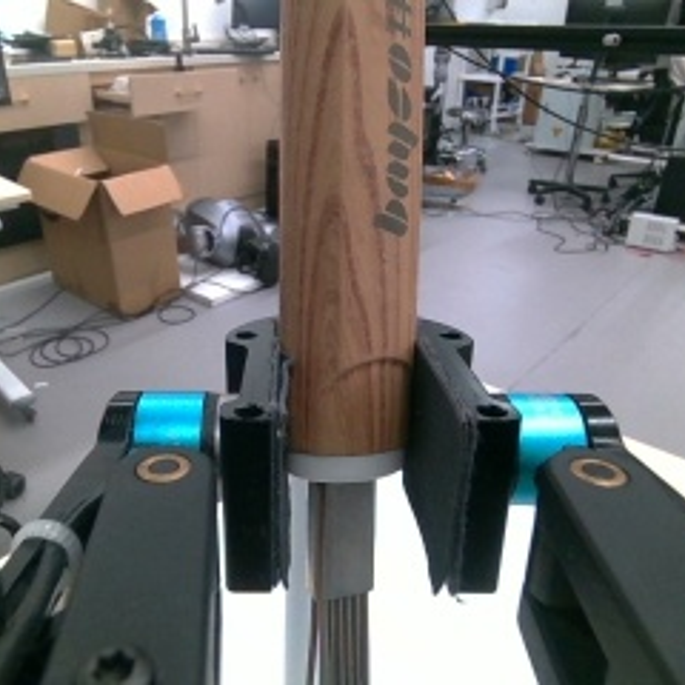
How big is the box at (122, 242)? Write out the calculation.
Actual size ≈ 70.7 cm
Endpoints: (88, 147), (147, 308)
Apparent size = √((147 − 88)² + (308 − 147)²) = 171 px
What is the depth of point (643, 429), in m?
1.725
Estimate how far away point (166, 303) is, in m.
2.432
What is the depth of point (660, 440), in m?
1.681
